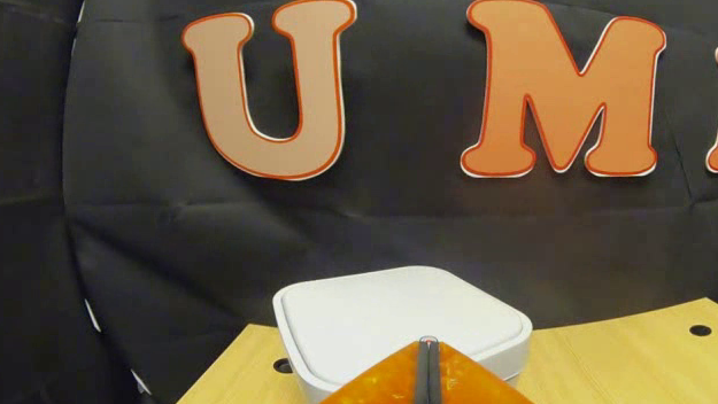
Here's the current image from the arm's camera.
Q: How much depth separates the white desktop bin at pixel (x=369, y=312) from pixel (x=171, y=195)? Report lengths in inches.
A: 13.2
Q: the camera and pixel (x=476, y=124) less than 16 inches apart? Reply YES or NO.
A: NO
Q: Is pixel (x=162, y=350) or pixel (x=169, y=132) the nearer one?
A: pixel (x=169, y=132)
Q: Depth to pixel (x=387, y=251), please. Report lengths in inches.
A: 28.4
Q: If I'm looking through this camera, how far away is pixel (x=600, y=393)? Report lengths in inches.
A: 19.6
Q: Give me the depth of pixel (x=686, y=115). Report lengths in inches.
A: 20.4
